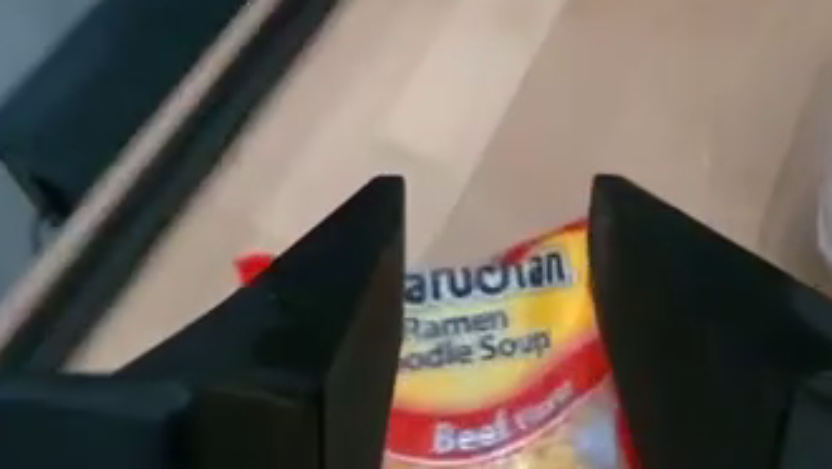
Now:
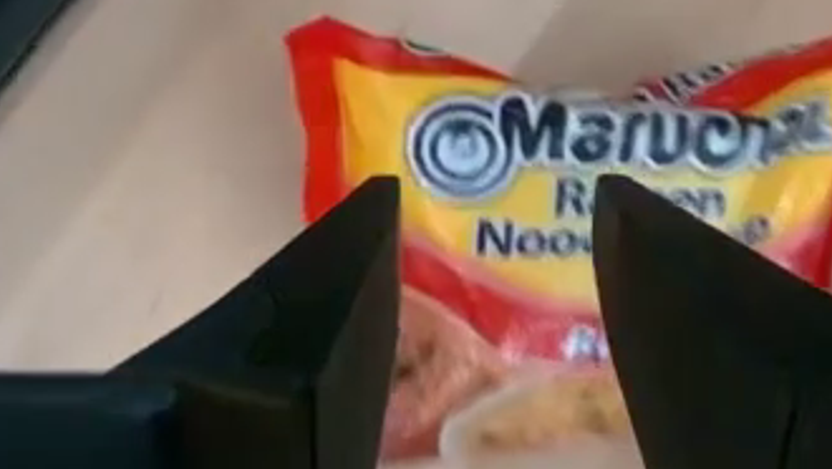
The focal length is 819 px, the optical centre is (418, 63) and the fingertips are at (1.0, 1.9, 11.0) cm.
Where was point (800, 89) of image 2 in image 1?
[542, 246]
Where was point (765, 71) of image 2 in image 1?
[523, 243]
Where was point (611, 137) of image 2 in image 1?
[425, 286]
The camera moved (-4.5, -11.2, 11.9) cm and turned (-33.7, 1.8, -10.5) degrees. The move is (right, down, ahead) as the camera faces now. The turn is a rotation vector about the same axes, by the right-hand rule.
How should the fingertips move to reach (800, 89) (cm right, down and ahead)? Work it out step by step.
Same point in image 1: (542, 246)
Lens distortion: small
Without the rotation = (542, 246) rotated by (33.7, -1.8, 10.5) degrees = (529, -231)
Shift in y = -231 - 89 = -320 px
Pixels from centre = -231 - 63 = -294 px
Depth = (focal length * move down - pixels from centre * move ahead) / shift = (819 * (-11.2) - (-294) * 11.9) / (-320) = (-9172.8 - (-3498.6)) / (-320) = -5674.2 / (-320) = 17.7 cm
Right of the camera = (x - centre x) * depth / focal length = (800 - 418) * 17.7 / 819 = 8.3 cm
Down from the camera = (y - centre y) * depth / focal length = (89 - 63) * 17.7 / 819 = 0.6 cm
Offset = (right, down, depth) - fingertips = (8.3, 0.6, 17.7) - (1.0, 1.9, 11.0) = (7.3, -1.3, 6.7) cm
Would closing now pinch that exact spot? no
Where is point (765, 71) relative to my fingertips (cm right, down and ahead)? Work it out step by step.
Same point in image 1: (523, 243)
Lens distortion: small
Without the rotation = (523, 243) rotated by (33.7, -1.8, 10.5) degrees = (511, -238)
Shift in y = -238 - 71 = -309 px
Pixels from centre = -238 - 63 = -301 px
Depth = (focal length * move down - pixels from centre * move ahead) / shift = (819 * (-11.2) - (-301) * 11.9) / (-309) = (-9172.8 - (-3581.9)) / (-309) = -5590.9 / (-309) = 18.1 cm
Right of the camera = (x - centre x) * depth / focal length = (765 - 418) * 18.1 / 819 = 7.7 cm
Down from the camera = (y - centre y) * depth / focal length = (71 - 63) * 18.1 / 819 = 0.2 cm
Offset = (right, down, depth) - fingertips = (7.7, 0.2, 18.1) - (1.0, 1.9, 11.0) = (6.7, -1.7, 7.1) cm
Would closing now pinch that exact spot? no
